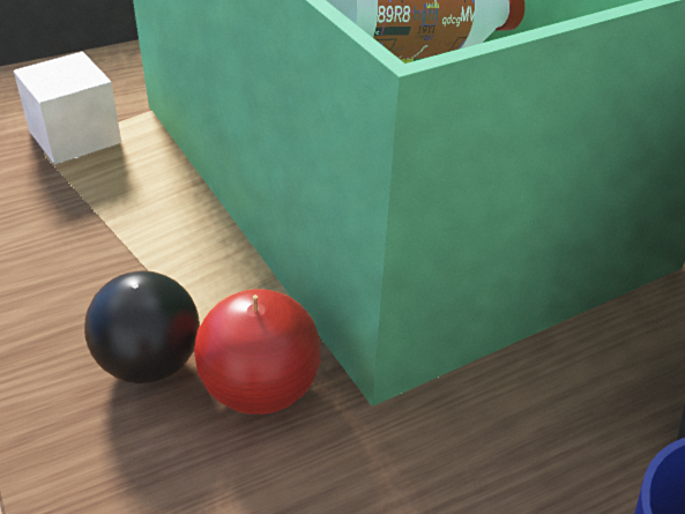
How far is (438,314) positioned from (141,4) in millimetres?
363

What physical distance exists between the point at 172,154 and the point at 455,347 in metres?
0.308

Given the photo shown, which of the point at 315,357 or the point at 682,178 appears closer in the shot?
the point at 315,357

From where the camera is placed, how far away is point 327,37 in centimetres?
39.7

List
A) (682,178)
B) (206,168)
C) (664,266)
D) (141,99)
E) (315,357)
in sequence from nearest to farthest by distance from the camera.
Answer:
(315,357)
(682,178)
(664,266)
(206,168)
(141,99)

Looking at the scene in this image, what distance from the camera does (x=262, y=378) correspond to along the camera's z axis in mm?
447

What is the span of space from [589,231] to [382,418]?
167 mm

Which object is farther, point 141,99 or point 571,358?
point 141,99

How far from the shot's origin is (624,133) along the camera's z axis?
1.509 ft

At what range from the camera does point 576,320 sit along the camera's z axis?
0.555 metres

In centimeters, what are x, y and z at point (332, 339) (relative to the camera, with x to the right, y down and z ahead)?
(-0.6, 5.1, 51.9)

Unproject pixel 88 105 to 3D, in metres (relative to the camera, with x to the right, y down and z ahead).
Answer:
(-0.200, -0.119, 0.656)

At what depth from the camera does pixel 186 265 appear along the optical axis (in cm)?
58.4

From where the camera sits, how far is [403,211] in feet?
1.327

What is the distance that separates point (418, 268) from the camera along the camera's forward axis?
17.24 inches

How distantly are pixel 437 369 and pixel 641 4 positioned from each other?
0.766 ft

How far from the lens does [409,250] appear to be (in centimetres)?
42.5
